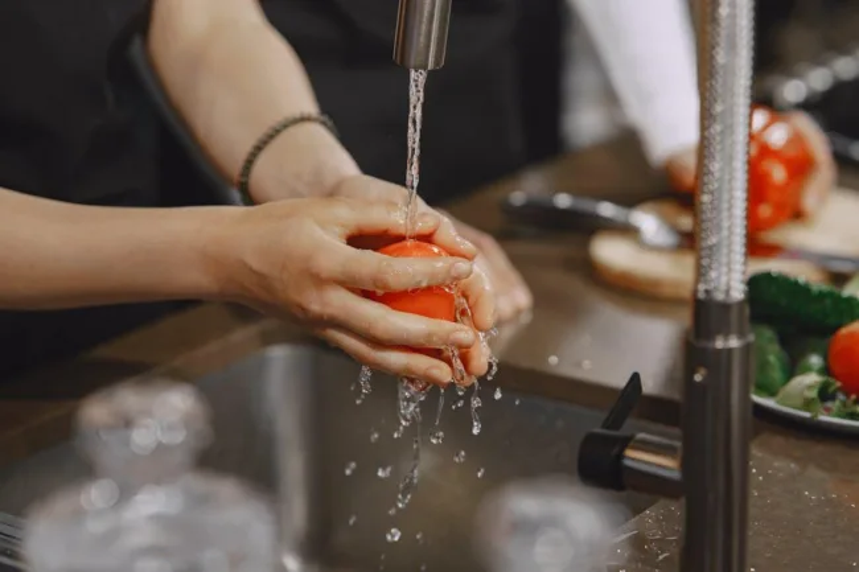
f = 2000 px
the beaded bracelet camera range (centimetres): 114
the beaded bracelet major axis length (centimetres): 6
